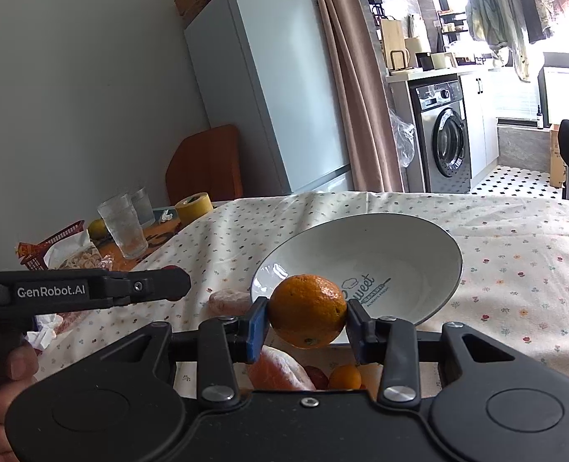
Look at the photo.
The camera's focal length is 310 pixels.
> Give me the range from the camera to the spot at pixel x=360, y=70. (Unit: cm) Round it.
The spot at pixel x=360, y=70 sits about 113 cm away.
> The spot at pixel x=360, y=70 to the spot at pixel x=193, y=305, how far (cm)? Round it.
It comes to 116 cm.
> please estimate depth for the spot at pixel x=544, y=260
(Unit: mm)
It's 236 mm away.
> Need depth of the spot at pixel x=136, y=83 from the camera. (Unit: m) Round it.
Looks like 1.19 m.
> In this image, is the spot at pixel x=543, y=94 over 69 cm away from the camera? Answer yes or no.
yes
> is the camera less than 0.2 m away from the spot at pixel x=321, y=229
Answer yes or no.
no
